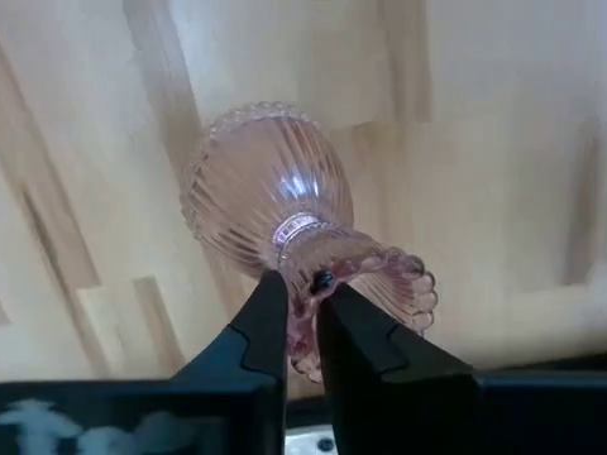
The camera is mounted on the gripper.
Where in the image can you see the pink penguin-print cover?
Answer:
Pink penguin-print cover not found.
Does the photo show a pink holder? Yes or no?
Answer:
Yes.
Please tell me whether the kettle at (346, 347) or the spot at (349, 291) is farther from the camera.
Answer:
Not in the image.
